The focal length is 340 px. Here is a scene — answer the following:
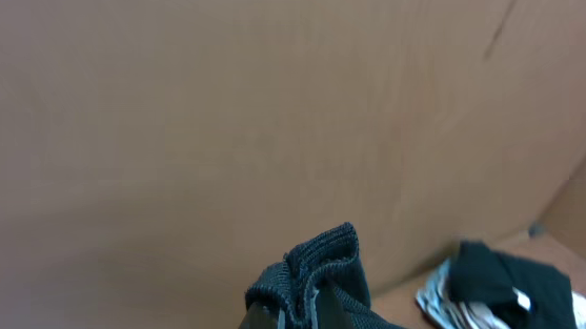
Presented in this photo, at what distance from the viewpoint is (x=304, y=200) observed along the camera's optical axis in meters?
0.422

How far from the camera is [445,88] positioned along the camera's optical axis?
416 millimetres

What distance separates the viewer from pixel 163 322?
46.0 cm

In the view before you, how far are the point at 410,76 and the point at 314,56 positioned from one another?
135 millimetres

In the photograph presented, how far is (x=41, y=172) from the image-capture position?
10.06 inches

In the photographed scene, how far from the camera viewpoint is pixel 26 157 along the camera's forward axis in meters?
0.243

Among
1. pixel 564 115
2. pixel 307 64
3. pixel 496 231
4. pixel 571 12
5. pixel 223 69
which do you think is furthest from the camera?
pixel 496 231

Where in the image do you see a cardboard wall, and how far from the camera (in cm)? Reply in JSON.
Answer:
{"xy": [226, 103], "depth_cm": 28.4}

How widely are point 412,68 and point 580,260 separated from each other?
918 mm

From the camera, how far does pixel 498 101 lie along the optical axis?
497 mm

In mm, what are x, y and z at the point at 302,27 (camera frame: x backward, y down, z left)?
(-271, -108, -8)

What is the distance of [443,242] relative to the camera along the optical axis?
0.739m

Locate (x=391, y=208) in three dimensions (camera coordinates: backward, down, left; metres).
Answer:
(-0.545, 0.071, -0.159)

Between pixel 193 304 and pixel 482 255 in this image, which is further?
pixel 482 255

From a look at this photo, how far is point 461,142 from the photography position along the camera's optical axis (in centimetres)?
51.8

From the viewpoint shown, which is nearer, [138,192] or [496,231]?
[138,192]

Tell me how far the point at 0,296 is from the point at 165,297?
16.4 centimetres

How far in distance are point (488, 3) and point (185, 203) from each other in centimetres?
38.2

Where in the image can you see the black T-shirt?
[321,262]
